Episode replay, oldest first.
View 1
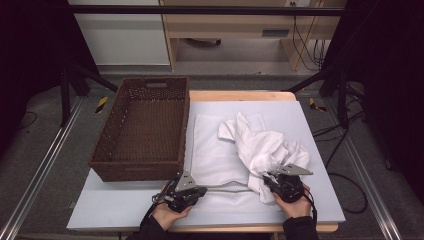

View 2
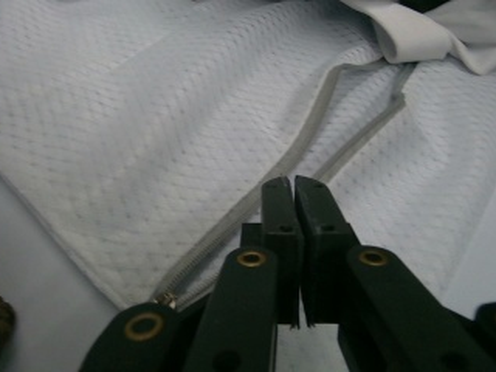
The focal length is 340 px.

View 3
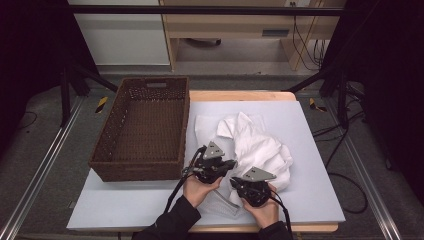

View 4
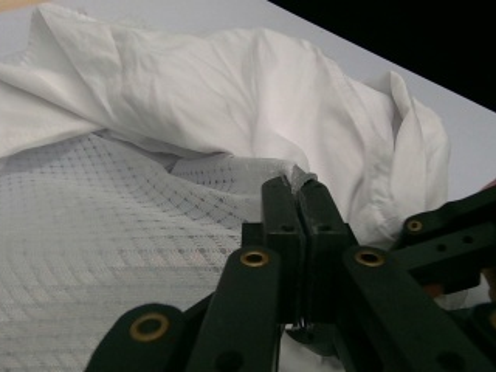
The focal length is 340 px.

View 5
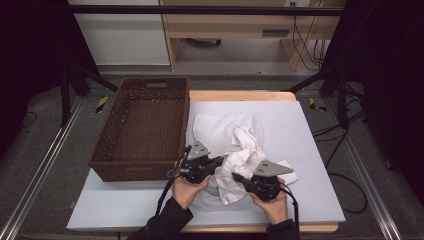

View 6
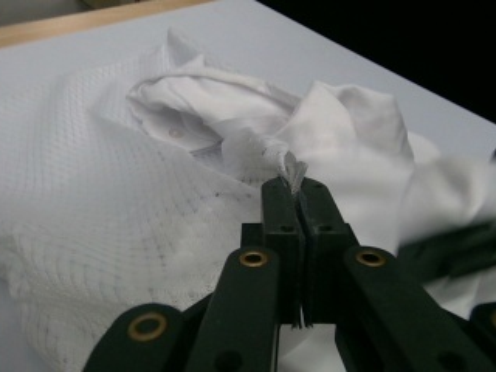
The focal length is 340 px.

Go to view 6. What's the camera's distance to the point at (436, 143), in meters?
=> 0.331 m
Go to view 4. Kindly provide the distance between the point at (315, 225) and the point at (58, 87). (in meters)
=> 0.188 m
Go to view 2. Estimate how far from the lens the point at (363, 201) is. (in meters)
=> 0.148 m
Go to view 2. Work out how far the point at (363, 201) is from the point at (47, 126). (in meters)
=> 0.148 m
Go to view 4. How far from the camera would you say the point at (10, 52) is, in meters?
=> 0.288 m
